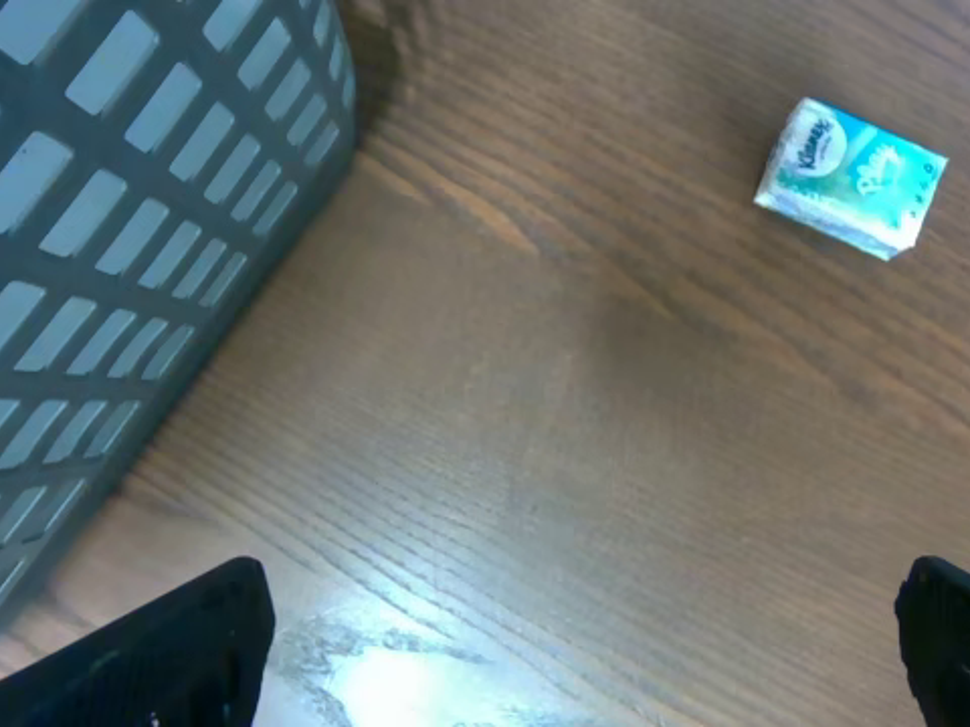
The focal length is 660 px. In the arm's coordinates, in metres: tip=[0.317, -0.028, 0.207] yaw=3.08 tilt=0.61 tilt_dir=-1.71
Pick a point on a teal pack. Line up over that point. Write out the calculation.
Teal pack: pixel (849, 180)
Going straight down, the gripper lands at: (550, 507)
Error right in the picture ≈ 0.137 m
Error up in the picture ≈ 0.153 m
Picture right, in the arm's axes = (cos(yaw), sin(yaw)) = (cos(3.08), sin(3.08)) = (-0.998, 0.062)
Picture up, in the arm's axes = (-sin(yaw), cos(yaw)) = (-0.062, -0.998)
Move = error right × picture right + error up × picture up = 0.137 × (-0.998, 0.062) + 0.153 × (-0.062, -0.998) = (-0.146, -0.144) m
Goal = tip + move = (0.317, -0.028) + (-0.146, -0.144) = (0.171, -0.172) m
Distance to move = √((-0.146)² + (-0.144)²) = 0.205 m
Lined up to begin with (within 0.02 m)? 0.205 ≥ 0.02, so no
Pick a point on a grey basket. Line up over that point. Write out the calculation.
Grey basket: pixel (140, 120)
Going straight down, the gripper lands at: (550, 507)
Error right in the picture ≈ -0.116 m
Error up in the picture ≈ 0.110 m
Picture right, in the arm's axes = (cos(yaw), sin(yaw)) = (cos(3.08), sin(3.08)) = (-0.998, 0.062)
Picture up, in the arm's axes = (-sin(yaw), cos(yaw)) = (-0.062, -0.998)
Move = error right × picture right + error up × picture up = -0.116 × (-0.998, 0.062) + 0.110 × (-0.062, -0.998) = (0.109, -0.117) m
Goal = tip + move = (0.317, -0.028) + (0.109, -0.117) = (0.426, -0.145) m
Distance to move = √(0.109² + (-0.117)²) = 0.160 m
Lined up to begin with (within 0.02 m)? 0.160 ≥ 0.02, so no
